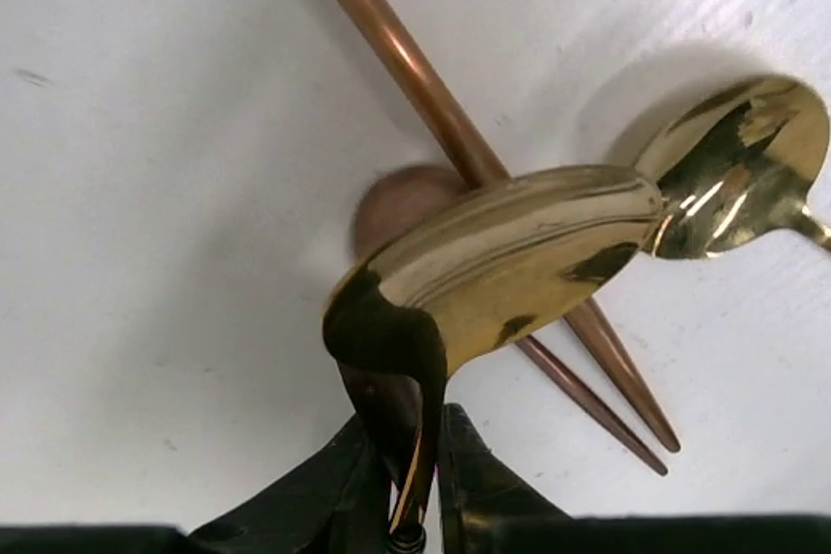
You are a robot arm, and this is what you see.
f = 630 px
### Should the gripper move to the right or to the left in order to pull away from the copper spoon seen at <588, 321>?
left

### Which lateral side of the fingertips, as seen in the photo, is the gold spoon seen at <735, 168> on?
right

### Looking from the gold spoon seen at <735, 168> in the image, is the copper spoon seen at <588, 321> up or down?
down

